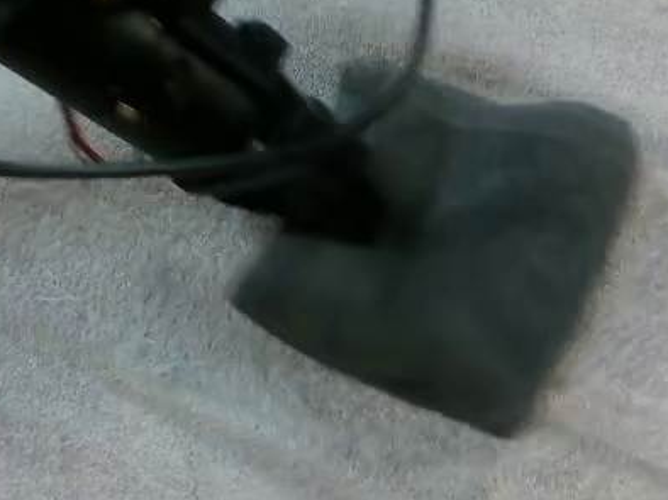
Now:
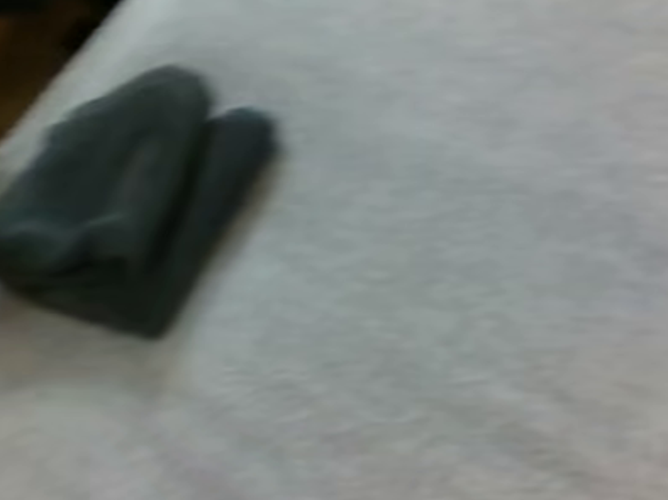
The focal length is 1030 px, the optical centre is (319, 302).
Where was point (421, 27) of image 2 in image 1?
out of view
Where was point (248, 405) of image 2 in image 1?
out of view
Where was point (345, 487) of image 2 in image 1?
[91, 276]
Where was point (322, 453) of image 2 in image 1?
[68, 246]
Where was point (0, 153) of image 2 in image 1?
out of view
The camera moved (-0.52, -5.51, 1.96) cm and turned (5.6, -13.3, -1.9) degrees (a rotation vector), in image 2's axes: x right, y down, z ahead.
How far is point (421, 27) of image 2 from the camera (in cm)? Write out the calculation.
In image 1: out of view, so can't triangulate
Estimated depth ≈ 66.1 cm
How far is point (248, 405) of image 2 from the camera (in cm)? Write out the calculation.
In image 1: out of view, so can't triangulate
Estimated depth ≈ 56.1 cm
